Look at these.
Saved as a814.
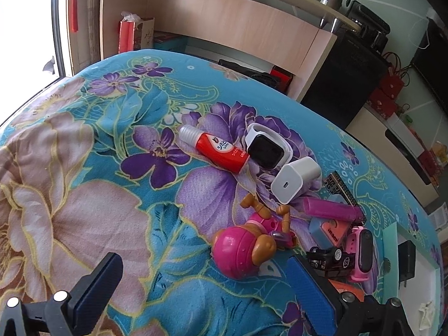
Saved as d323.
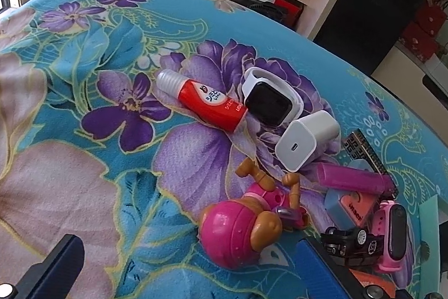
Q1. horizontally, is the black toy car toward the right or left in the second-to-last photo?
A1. Right.

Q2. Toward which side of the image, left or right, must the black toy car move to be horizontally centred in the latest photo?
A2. Left.

